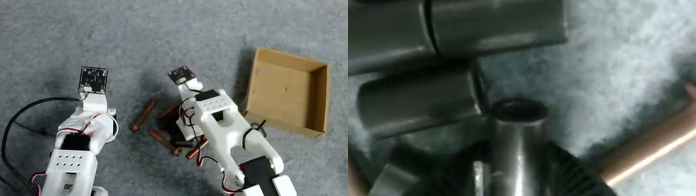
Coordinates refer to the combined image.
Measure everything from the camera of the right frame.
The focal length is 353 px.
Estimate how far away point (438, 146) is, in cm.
11.7
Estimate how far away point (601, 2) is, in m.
0.096
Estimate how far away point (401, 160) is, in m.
0.113
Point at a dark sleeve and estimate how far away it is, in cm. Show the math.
Location: (516, 174)
Opposite edges: (490, 159), (546, 158)
Size in the image = √((546 - 490)² + (159 - 158)²) = 56 px
Physical size ≈ 1.7 cm
Depth = focal length · physical size / size in the image = 353 · 1.7 / 56 = 10.7 cm
